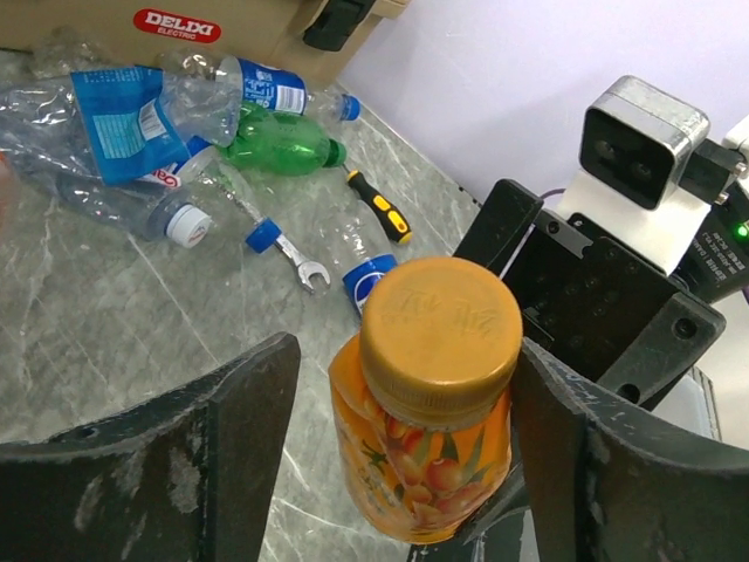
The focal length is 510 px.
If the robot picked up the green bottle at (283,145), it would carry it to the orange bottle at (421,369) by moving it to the right in the frame.
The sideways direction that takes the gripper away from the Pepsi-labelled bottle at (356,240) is right.
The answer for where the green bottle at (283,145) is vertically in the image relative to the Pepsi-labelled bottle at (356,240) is up.
